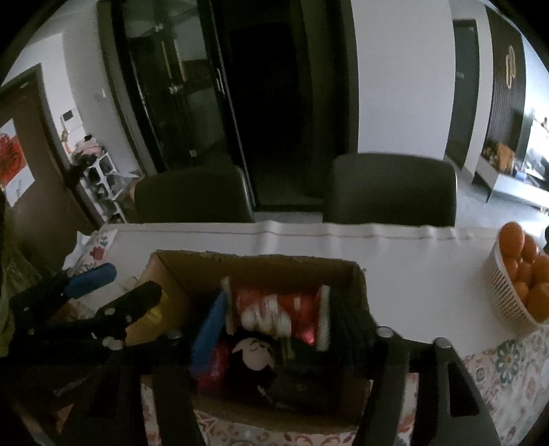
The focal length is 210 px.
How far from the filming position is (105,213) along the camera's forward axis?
1485 millimetres

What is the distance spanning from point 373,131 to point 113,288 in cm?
129.2

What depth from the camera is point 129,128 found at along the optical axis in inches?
43.24

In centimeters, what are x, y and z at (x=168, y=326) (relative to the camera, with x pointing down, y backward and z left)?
(12.0, -23.7, 14.6)

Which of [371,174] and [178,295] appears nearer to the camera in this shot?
[178,295]

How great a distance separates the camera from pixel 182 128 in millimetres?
1236

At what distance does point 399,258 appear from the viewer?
347 millimetres

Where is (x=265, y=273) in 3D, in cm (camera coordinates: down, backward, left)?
(3.8, -21.6, 1.2)

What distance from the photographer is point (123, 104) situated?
3.181 ft

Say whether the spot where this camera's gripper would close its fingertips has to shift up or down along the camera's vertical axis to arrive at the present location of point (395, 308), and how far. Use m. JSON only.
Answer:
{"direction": "down", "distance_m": 0.078}

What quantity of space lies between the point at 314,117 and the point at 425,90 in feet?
2.35

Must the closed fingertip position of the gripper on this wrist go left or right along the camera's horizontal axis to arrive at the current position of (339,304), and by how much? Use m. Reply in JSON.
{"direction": "right", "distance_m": 0.028}

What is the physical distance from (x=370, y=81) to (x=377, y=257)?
95.1 centimetres

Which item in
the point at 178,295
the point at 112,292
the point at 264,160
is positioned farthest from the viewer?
the point at 264,160

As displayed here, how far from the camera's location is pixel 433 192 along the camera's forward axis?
40.8 centimetres

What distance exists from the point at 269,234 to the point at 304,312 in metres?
0.34

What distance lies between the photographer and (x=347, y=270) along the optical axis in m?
0.19

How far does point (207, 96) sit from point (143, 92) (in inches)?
20.99

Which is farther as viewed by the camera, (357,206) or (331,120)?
(331,120)

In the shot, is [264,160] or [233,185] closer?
[233,185]

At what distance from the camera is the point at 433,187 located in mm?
406

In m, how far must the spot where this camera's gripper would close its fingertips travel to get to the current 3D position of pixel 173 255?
0.15

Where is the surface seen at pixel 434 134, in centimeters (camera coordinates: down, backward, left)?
(-59.9, -87.8, -92.0)

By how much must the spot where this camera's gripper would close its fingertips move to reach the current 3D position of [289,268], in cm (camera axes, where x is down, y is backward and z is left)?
(-0.6, -7.4, -1.0)

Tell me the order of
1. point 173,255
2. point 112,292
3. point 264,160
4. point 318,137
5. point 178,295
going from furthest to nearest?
point 264,160 → point 318,137 → point 112,292 → point 178,295 → point 173,255

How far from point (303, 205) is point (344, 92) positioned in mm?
935

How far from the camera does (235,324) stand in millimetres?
106
